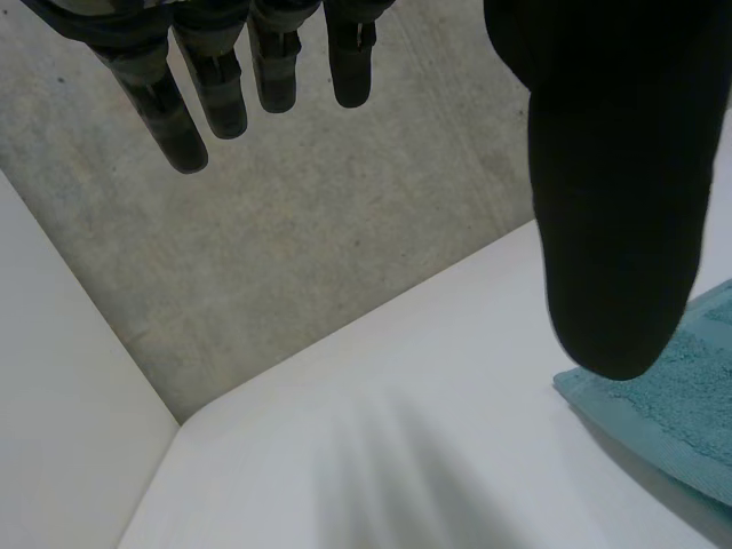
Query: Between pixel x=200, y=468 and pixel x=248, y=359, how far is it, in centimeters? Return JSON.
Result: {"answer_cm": 20.6}
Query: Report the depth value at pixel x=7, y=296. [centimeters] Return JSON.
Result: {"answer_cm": 45.8}
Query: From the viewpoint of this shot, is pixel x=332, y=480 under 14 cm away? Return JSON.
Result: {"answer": false}
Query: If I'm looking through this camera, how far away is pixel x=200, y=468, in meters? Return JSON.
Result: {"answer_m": 0.474}
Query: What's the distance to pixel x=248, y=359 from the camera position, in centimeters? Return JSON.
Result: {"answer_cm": 66.4}
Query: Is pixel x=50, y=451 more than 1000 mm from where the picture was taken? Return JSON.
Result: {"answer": false}
